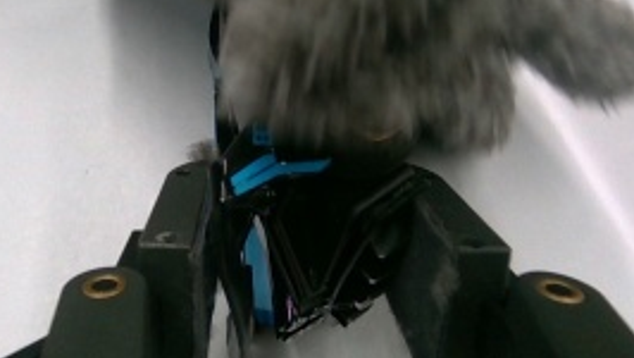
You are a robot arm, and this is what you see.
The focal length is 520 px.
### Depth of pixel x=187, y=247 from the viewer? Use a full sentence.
The z-distance from the camera to pixel x=187, y=247 is 2.7 in.

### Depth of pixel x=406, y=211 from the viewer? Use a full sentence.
The z-distance from the camera to pixel x=406, y=211 is 3.3 in.

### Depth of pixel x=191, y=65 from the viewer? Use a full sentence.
The z-distance from the camera to pixel x=191, y=65 is 6.7 in.

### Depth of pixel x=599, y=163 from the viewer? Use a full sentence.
The z-distance from the camera to pixel x=599, y=163 is 6.7 in.

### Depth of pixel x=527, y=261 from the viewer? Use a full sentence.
The z-distance from the camera to pixel x=527, y=261 is 5.8 in.

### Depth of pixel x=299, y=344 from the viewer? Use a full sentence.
The z-distance from the camera to pixel x=299, y=344 is 5.0 in.

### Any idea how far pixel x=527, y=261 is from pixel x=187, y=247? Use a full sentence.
Measured in 3D, the distance from pixel x=527, y=261 to pixel x=187, y=247 is 4.3 in.

